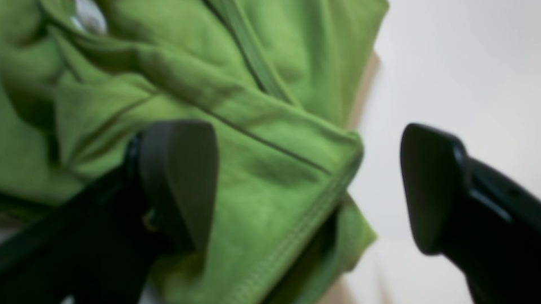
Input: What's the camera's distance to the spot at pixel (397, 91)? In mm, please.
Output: approx. 190 mm
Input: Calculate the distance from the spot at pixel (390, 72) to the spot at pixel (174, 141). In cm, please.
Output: approx. 16.0 cm
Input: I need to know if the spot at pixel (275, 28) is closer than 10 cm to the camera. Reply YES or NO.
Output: NO
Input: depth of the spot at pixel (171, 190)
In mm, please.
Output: approx. 75 mm
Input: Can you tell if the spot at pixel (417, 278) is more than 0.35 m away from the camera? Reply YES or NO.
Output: NO
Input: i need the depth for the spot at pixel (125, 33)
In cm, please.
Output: approx. 14.1 cm
